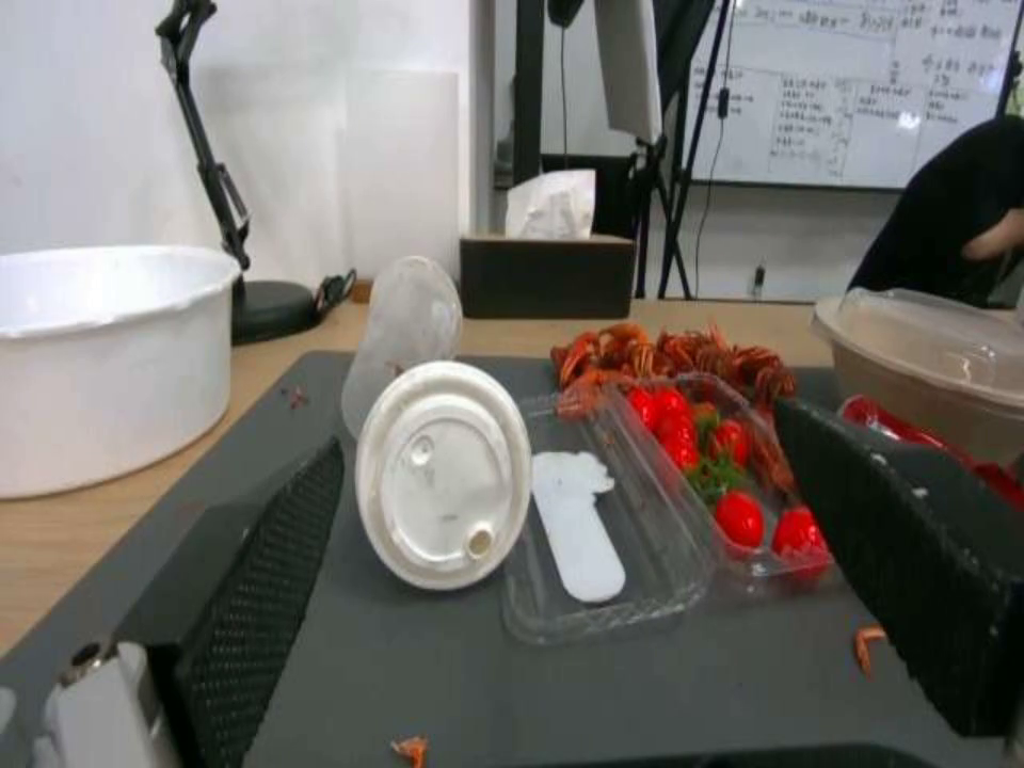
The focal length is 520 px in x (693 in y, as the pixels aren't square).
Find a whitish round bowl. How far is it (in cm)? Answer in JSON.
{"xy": [115, 334], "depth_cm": 34.7}
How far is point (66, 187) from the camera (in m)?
0.71
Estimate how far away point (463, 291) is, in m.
0.67
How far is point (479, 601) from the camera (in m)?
0.28
